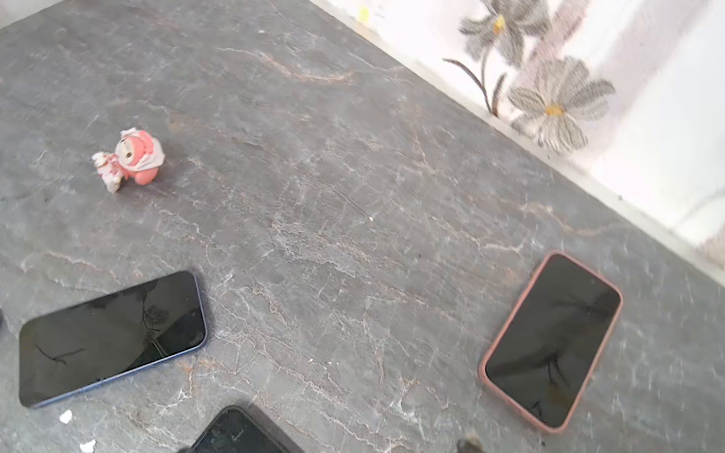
What's the z-distance of the small pink figurine at 134,157 from the camera?
Answer:
The depth is 35.7 cm.
Which of point 657,61 and point 643,187 is at the front, depth-wise?
Answer:
Pretty sure it's point 657,61.
whats closer to the camera point 8,8 or point 157,272
Answer:
Point 157,272 is closer.
